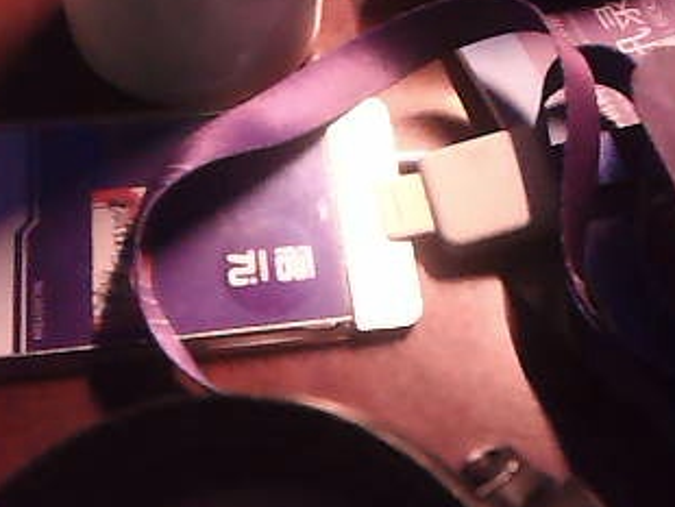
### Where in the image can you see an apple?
I can't find the apple in this picture.

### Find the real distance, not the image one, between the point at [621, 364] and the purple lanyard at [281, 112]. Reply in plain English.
The distance is about 9.7 cm.

